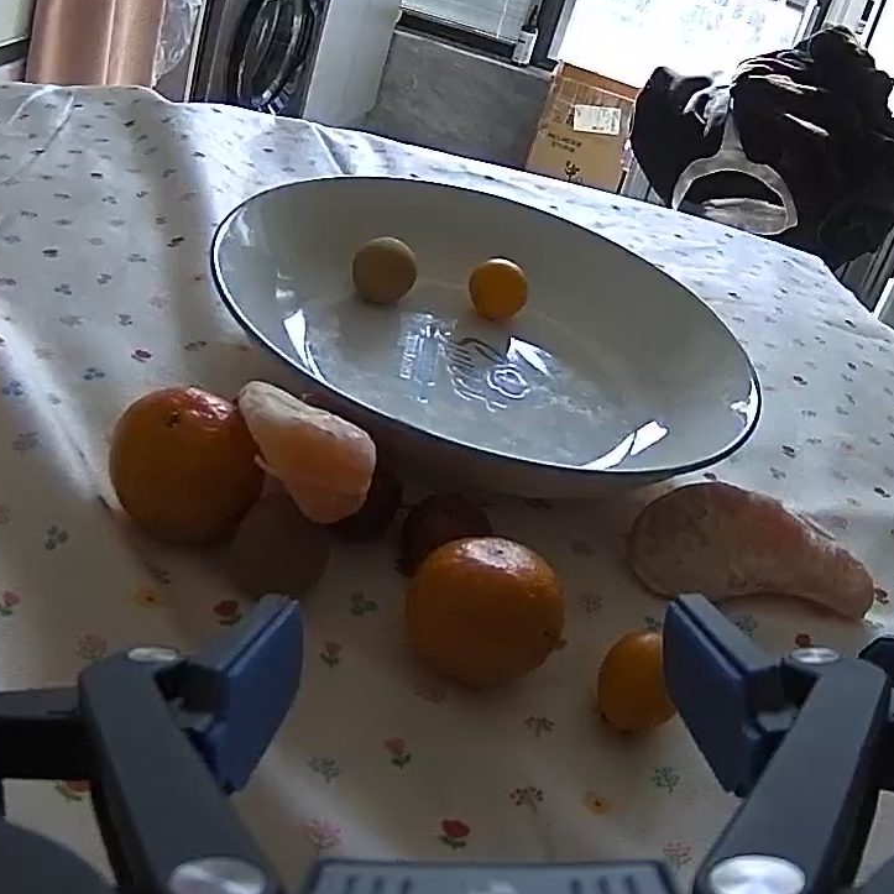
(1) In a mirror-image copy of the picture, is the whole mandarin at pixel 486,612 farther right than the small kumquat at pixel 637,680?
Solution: Yes
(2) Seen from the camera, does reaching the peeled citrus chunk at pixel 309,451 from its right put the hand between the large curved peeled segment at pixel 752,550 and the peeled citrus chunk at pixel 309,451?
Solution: Yes
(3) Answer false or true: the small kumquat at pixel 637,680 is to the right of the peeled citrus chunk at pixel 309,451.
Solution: True
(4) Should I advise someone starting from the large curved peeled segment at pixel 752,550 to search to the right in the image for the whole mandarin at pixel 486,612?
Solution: No
